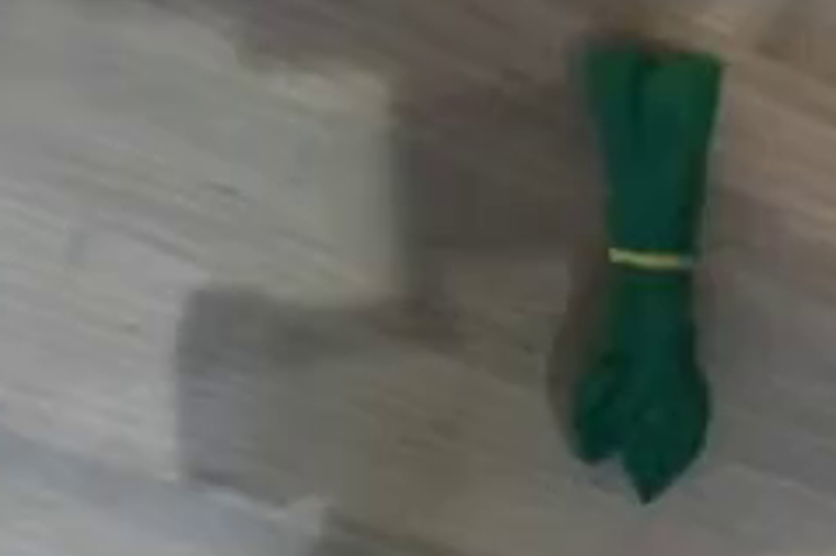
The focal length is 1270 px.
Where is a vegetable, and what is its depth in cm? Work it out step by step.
Position in the image: (641, 305)
Opposite edges: (637, 494), (650, 43)
Size in pixels = √((650 - 637)² + (494 - 43)²) = 451 px
Real size ≈ 10.6 cm
Distance = focal length × real size / size in pixels = 1270 × 10.6 / 451 = 29.8 cm
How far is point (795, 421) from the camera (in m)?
0.318
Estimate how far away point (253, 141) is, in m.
0.292
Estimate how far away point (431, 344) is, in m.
0.305
